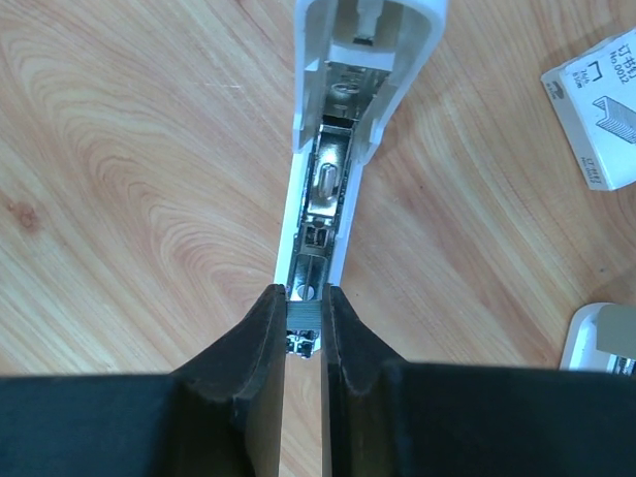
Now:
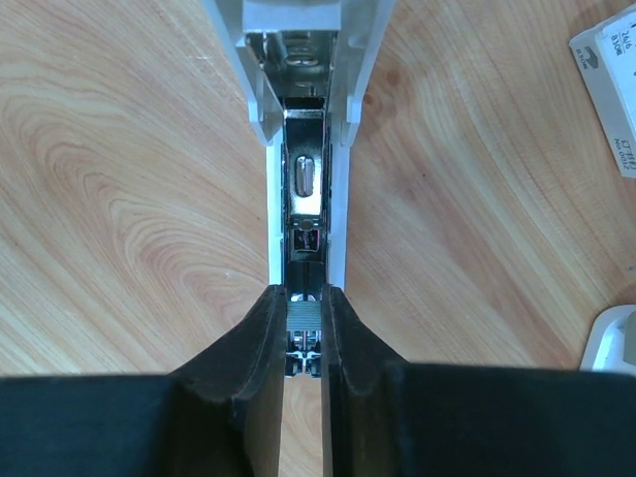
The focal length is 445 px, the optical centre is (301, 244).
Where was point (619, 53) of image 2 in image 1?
[580, 86]
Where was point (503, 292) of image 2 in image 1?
[491, 291]
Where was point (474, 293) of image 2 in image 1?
[466, 291]
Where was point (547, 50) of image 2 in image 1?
[523, 83]
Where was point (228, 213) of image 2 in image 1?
[252, 218]
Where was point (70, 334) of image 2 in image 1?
[107, 325]
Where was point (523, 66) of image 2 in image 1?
[504, 96]
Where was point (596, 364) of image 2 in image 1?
[574, 356]
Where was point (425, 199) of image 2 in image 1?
[423, 208]
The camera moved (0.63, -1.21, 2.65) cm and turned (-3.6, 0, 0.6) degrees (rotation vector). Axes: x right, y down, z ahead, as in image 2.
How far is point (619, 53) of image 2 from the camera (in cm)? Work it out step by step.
Match in image 1: (580, 86)
Lens distortion: small
With the camera's turn undone = (580, 86) rotated by (3.6, 0, -0.6) degrees = (585, 51)
Shift in x = 585 - 619 = -34 px
Pixels from centre = 585 - 301 = 284 px
Depth = (focal length × move right - pixels from centre × move ahead) / shift = (445 × 0.63 - 284 × 2.65) / (-34) = (280.35 - 752.6) / (-34) = -472.25 / (-34) = 13.9 cm
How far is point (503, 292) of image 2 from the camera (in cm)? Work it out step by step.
Match in image 1: (491, 291)
Lens distortion: small
With the camera's turn undone = (491, 291) rotated by (3.6, 0, -0.6) degrees = (490, 261)
Shift in y = 261 - 292 = -31 px
Pixels from centre = 261 - 244 = 17 px
Depth = (focal length × move down - pixels from centre × move ahead) / shift = (445 × (-1.21) - 17 × 2.65) / (-31) = (-538.45 - 45.05) / (-31) = -583.5 / (-31) = 18.8 cm
